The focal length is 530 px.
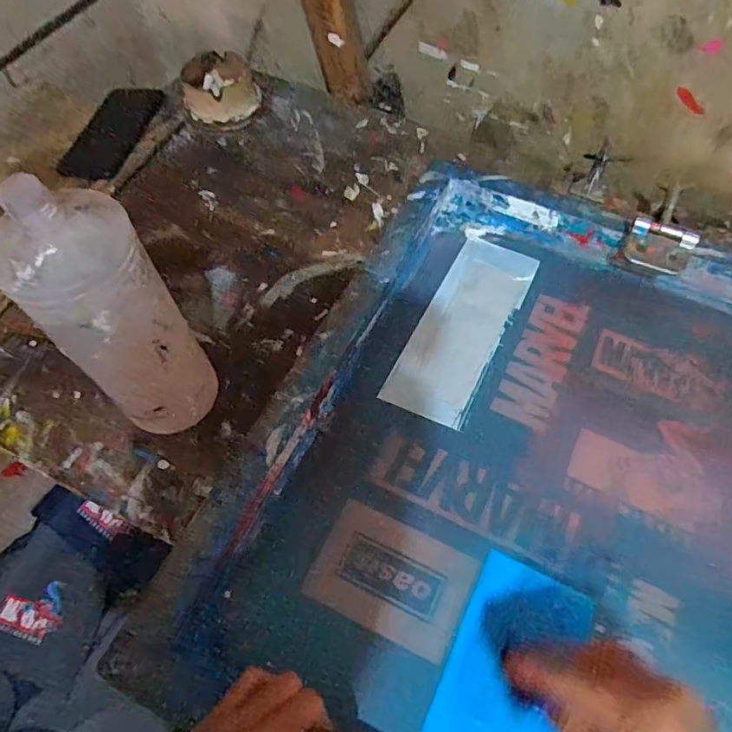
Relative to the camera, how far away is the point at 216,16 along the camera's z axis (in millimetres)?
764

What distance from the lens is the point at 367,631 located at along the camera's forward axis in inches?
14.68

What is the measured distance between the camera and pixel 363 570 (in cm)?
39.4

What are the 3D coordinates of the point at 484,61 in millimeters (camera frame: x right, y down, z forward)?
(140, -359, 628)

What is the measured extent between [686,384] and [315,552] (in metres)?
0.370

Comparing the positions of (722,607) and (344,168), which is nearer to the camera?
(722,607)

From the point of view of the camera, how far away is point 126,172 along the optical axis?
62.7cm

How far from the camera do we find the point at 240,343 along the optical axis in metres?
0.521

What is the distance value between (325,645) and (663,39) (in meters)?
0.629

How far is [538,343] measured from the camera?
503 millimetres

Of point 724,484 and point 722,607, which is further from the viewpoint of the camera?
point 724,484

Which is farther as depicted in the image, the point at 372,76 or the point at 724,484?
the point at 372,76

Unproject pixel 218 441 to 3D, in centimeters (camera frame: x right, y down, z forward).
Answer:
(-12.9, 6.7, 46.7)

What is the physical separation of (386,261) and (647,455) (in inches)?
11.53

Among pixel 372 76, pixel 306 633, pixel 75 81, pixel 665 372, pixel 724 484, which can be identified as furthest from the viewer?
pixel 75 81

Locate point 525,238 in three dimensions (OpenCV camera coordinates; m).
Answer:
(0.175, -0.139, 0.576)

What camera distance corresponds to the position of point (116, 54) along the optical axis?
80.3 centimetres

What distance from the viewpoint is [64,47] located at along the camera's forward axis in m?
0.737

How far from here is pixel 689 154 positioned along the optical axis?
0.586 m

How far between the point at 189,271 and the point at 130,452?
0.654ft

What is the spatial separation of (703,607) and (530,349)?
0.248 metres

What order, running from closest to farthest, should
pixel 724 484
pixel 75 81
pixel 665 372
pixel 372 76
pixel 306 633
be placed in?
pixel 306 633
pixel 724 484
pixel 665 372
pixel 372 76
pixel 75 81

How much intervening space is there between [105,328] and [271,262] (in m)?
0.255
